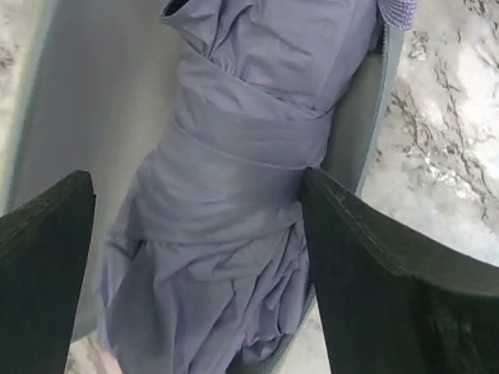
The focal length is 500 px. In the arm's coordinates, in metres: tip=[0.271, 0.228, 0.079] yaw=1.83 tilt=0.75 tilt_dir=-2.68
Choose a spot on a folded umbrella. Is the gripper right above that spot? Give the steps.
Folded umbrella: pixel (252, 189)
Spot straight below the gripper: (196, 181)
Offset right in the image ~ 0.017 m
Offset up in the image ~ 0.000 m
Image right, in the arm's axes = (cos(yaw), sin(yaw)) = (cos(1.83), sin(1.83)) = (-0.256, 0.967)
Image up, in the arm's axes = (-sin(yaw), cos(yaw)) = (-0.967, -0.256)
Move = offset right * image right + offset up * image up = 0.017 * (-0.256, 0.967) + 0.000 * (-0.967, -0.256) = (-0.004, 0.016) m
New position = tip + move = (0.271, 0.228) + (-0.004, 0.016) = (0.267, 0.244) m
Length of the move = sqrt((-0.004)**2 + 0.016**2) = 0.016 m
Lined up (within 0.02 m)? 0.016 < 0.02, so yes
